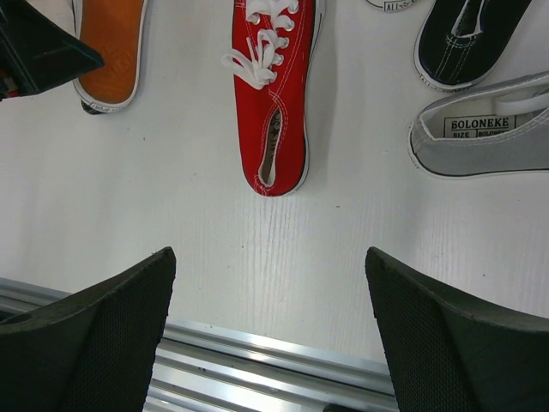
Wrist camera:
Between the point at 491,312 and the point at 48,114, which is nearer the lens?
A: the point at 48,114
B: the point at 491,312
B: the point at 491,312
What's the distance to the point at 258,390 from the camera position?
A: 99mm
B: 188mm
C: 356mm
C: 356mm
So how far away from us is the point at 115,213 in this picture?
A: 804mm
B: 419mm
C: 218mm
B: 419mm
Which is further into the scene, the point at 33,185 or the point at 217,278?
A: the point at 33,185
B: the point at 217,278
A: the point at 33,185
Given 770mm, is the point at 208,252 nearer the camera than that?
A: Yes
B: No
A: Yes
